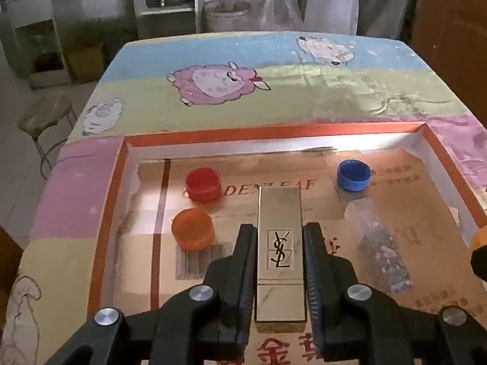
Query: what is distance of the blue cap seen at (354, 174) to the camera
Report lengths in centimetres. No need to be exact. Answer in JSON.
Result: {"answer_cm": 27}
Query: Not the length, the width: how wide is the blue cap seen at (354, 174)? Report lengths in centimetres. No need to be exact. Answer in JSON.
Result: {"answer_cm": 3}
